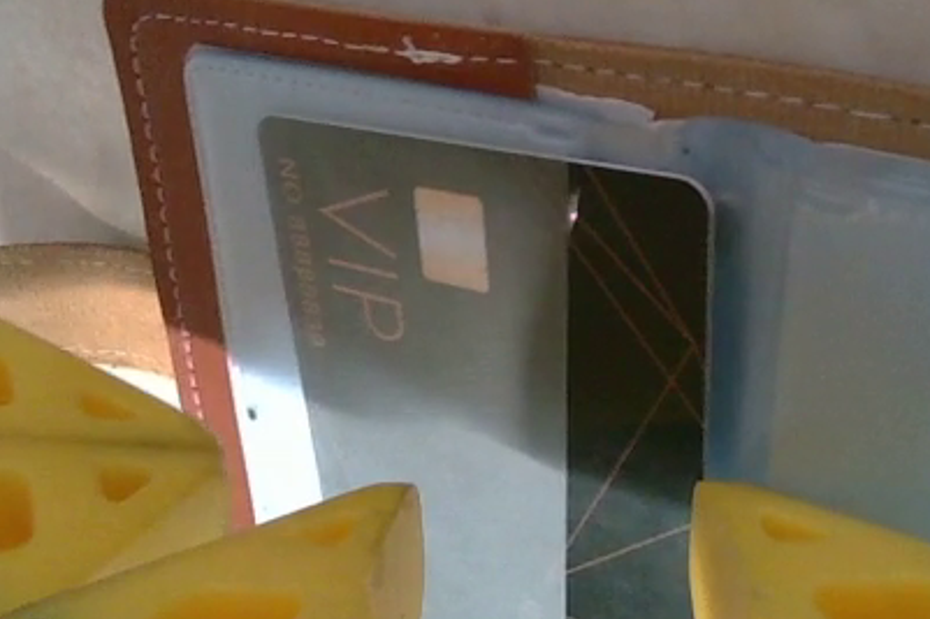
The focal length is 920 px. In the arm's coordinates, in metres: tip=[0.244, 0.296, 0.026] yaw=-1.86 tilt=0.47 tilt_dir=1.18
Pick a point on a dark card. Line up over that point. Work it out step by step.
Dark card: at (634, 381)
Where the gripper would land: (590, 478)
Error right in the picture ~ 0.004 m
Error up in the picture ~ 0.015 m
Picture right, in the arm's axes = (cos(yaw), sin(yaw)) = (cos(-1.86), sin(-1.86)) = (-0.285, -0.958)
Picture up, in the arm's axes = (-sin(yaw), cos(yaw)) = (0.958, -0.285)
Move = error right * picture right + error up * picture up = 0.004 * (-0.285, -0.958) + 0.015 * (0.958, -0.285) = (0.013, -0.008) m
New position = tip + move = (0.244, 0.296) + (0.013, -0.008) = (0.257, 0.288) m
Distance to move = sqrt(0.013**2 + (-0.008)**2) = 0.015 m
Lined up before the move (within 0.02 m)? 0.015 < 0.02, so yes
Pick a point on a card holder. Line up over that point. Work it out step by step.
Card holder: at (158, 149)
Where the gripper would land: (590, 478)
Error right in the picture ~ -0.060 m
Error up in the picture ~ 0.028 m
Picture right, in the arm's axes = (cos(yaw), sin(yaw)) = (cos(-1.86), sin(-1.86)) = (-0.285, -0.958)
Picture up, in the arm's axes = (-sin(yaw), cos(yaw)) = (0.958, -0.285)
Move = error right * picture right + error up * picture up = -0.060 * (-0.285, -0.958) + 0.028 * (0.958, -0.285) = (0.044, 0.049) m
New position = tip + move = (0.244, 0.296) + (0.044, 0.049) = (0.288, 0.345) m
Distance to move = sqrt(0.044**2 + 0.049**2) = 0.066 m
Lined up before the move (within 0.02 m)? 0.066 >= 0.02, so no
